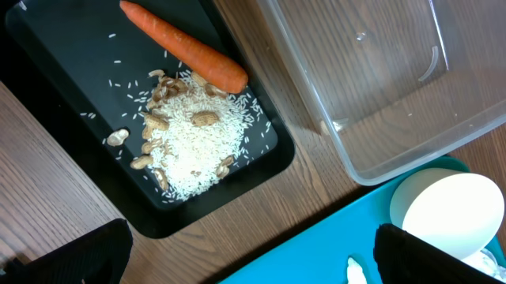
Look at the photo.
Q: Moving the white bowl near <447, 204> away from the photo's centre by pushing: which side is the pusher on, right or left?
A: left
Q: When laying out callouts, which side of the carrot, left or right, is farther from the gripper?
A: left
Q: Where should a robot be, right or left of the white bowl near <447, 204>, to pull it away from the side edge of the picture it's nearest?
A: left
